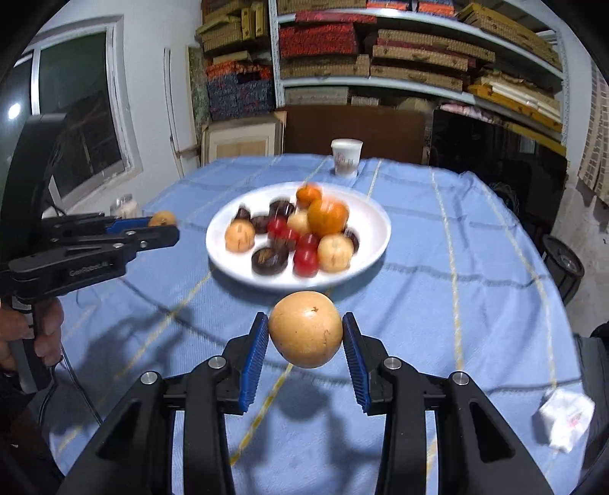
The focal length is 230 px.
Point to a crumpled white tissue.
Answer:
[563,418]

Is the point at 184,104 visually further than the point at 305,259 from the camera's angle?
Yes

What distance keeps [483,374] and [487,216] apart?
1.170 ft

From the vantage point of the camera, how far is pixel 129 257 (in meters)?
0.12

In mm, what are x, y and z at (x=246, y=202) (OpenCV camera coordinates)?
(-102, -98, 384)

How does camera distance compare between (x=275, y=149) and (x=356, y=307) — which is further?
(x=275, y=149)

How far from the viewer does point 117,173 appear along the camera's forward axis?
1011 mm

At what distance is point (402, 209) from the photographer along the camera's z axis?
40.5 cm

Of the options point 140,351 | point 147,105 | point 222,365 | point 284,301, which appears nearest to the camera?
point 222,365

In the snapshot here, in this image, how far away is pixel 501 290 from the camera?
9.11 inches

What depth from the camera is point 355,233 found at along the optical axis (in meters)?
0.29

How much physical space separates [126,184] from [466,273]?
5.204 feet

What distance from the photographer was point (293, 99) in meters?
1.21

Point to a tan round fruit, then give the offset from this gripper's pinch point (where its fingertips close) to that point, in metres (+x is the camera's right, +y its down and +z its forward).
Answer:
(305, 329), offset (-0.002, -0.003, -0.021)

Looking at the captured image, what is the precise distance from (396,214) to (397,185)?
14.9 centimetres

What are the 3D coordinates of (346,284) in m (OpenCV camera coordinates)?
(0.047, 0.029, 0.271)

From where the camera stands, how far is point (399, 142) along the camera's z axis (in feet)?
3.67

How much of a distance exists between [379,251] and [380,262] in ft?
0.14

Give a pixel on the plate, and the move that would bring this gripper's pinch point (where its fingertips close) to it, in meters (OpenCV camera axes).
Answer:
(375,217), offset (0.100, -0.098, 0.201)

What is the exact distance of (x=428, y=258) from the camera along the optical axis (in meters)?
0.30
